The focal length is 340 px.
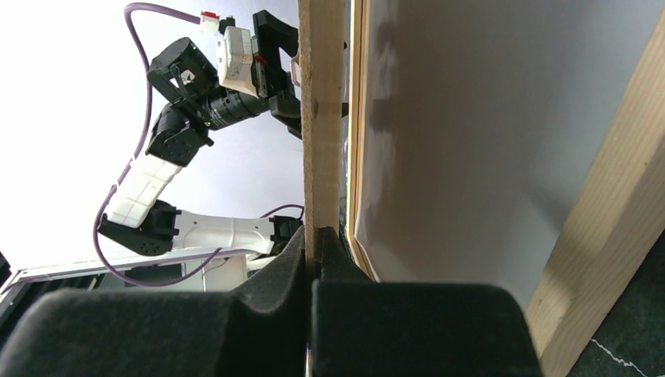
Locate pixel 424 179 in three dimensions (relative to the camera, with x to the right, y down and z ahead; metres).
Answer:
(0.072, -0.010, 0.269)

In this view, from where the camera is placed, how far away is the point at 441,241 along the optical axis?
25.2 cm

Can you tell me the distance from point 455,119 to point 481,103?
2.8 centimetres

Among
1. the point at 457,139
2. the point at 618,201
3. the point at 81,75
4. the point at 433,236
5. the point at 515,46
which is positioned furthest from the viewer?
the point at 81,75

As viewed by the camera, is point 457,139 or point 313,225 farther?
point 457,139

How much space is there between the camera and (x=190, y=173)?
3.184 ft

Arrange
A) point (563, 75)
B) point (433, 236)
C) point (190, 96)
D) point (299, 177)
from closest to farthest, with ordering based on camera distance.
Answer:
point (563, 75) < point (433, 236) < point (190, 96) < point (299, 177)

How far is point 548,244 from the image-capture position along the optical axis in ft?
0.488

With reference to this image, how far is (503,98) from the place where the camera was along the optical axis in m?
0.168

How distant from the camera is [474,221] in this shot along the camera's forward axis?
8.09 inches

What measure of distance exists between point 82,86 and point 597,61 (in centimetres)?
97.8

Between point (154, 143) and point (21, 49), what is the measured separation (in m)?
0.540

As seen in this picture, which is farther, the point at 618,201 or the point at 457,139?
the point at 457,139

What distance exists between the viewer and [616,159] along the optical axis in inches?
3.80

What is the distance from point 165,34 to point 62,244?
68.6cm

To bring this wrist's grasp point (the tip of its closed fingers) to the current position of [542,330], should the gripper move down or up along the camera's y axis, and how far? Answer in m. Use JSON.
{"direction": "down", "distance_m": 0.037}

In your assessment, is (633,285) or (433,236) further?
(433,236)

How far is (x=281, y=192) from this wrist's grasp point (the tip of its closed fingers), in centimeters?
92.5

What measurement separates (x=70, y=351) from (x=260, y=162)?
0.987m

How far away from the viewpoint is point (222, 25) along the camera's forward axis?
361 millimetres

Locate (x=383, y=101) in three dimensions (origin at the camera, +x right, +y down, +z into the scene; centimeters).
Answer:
(5.1, -9.3, 34.9)

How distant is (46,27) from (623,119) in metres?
0.988

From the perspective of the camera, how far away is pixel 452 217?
23.2 cm

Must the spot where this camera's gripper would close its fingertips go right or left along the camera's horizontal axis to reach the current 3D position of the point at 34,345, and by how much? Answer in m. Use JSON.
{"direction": "left", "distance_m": 0.018}

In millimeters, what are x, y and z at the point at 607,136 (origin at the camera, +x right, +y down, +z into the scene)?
(81, -16, 99)

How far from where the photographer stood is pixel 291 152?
0.995 m

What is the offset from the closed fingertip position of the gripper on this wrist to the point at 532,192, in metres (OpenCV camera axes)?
(0.100, -0.017, 0.006)
